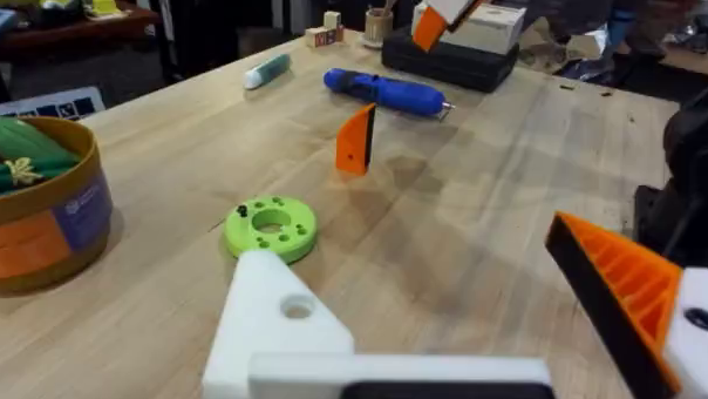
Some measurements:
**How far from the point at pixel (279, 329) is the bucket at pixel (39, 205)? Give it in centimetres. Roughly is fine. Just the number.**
28

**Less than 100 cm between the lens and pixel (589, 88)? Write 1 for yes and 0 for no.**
1

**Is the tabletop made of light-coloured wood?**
Yes, it is.

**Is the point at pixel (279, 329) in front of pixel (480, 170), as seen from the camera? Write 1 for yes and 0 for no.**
1

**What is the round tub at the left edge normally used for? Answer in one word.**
Storage

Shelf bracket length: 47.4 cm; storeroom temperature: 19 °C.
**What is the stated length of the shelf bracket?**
47.4 cm

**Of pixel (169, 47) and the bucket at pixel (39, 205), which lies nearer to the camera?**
bucket at pixel (39, 205)

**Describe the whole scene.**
A pale wooden workbench holds a round green part with holes, a blue tool, a small orange and black piece, and a tub with something green inside. White and orange gripper parts show at the edges of the view. Boxes, wooden blocks and assorted clutter are in the background.

